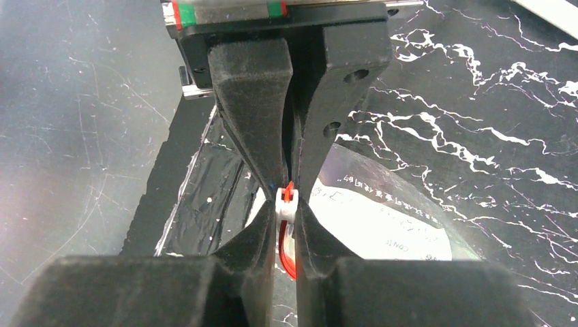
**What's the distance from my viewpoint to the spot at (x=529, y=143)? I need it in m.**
I'd estimate 0.377m.

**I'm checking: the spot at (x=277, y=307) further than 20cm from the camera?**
Yes.

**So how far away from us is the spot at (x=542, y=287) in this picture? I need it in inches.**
I'd estimate 14.0in.

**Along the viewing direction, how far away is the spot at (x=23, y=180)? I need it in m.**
About 0.441m.

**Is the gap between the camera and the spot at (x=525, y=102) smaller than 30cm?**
No.

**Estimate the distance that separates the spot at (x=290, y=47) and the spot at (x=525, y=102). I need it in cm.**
Roughly 43.0cm.

